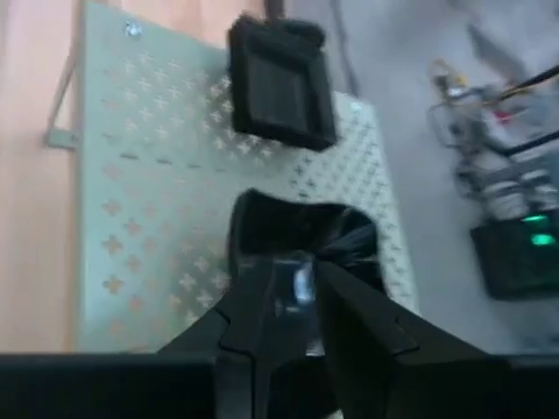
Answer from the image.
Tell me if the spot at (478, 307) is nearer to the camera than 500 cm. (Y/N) Y
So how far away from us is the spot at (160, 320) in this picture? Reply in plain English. About 15 cm from the camera.
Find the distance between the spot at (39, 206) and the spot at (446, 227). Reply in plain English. Roughly 247 cm.
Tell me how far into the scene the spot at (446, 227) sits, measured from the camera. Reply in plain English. 241 cm or so.
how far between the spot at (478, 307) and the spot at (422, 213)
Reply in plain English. Somewhere around 66 cm.
